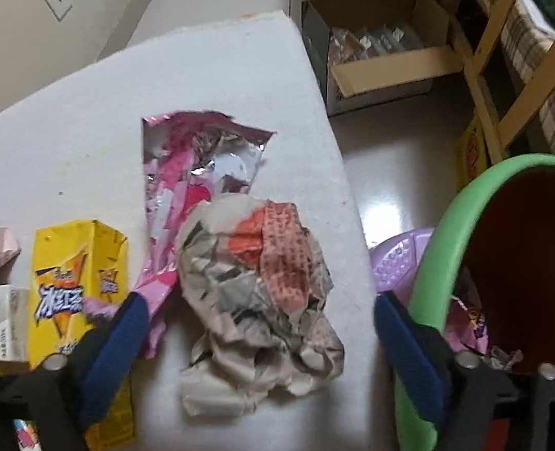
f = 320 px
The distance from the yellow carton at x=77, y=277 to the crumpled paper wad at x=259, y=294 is 4in.
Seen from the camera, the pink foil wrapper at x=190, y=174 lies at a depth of 6in.
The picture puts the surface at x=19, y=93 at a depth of 21in.
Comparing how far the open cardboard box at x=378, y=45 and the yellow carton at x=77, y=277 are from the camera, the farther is the open cardboard box.
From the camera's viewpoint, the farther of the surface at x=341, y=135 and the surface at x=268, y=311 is the surface at x=341, y=135.
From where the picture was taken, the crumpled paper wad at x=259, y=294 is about 4in away.
